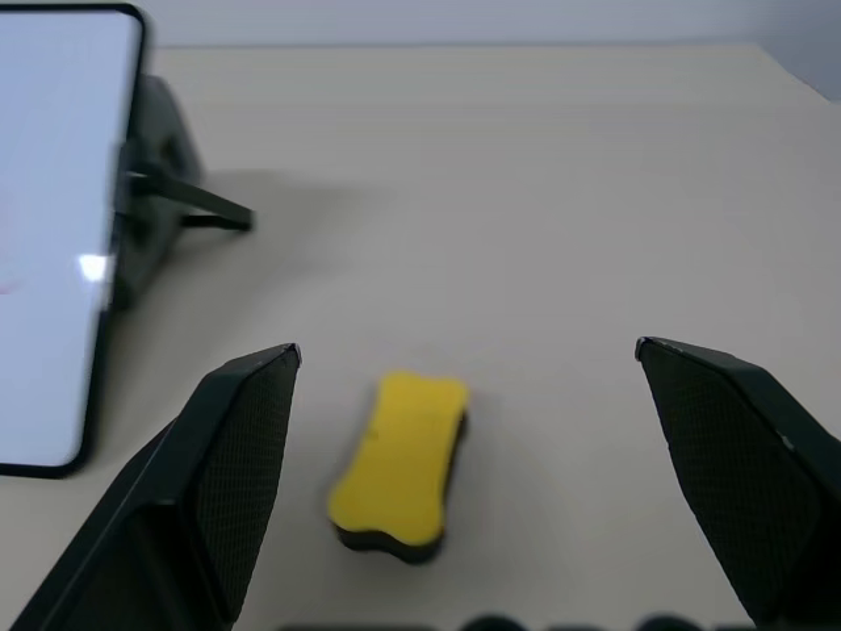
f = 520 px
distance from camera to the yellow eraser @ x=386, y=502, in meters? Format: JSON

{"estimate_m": 0.168}

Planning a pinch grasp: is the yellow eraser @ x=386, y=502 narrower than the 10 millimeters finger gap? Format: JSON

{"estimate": false}

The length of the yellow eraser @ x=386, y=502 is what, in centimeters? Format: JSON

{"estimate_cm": 6.3}

